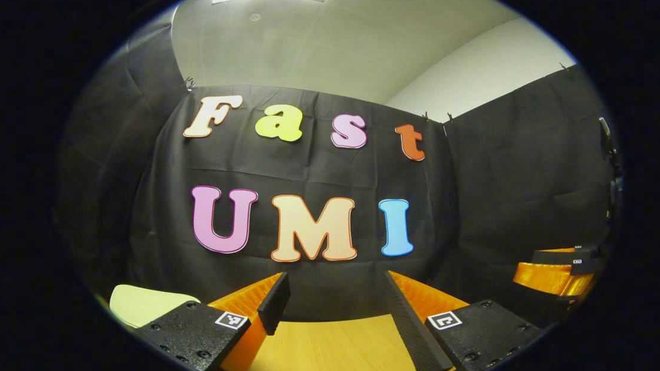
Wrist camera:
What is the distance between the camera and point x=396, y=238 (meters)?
Roughly 0.722 m from the viewpoint.
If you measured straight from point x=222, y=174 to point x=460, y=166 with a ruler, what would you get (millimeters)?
Just about 1133 mm.
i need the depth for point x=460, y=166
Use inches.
Somewhere near 31.8 in.
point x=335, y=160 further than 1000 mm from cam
no
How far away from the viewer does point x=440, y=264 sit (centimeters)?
About 69.2 cm from the camera.
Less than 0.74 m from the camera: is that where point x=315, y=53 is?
no
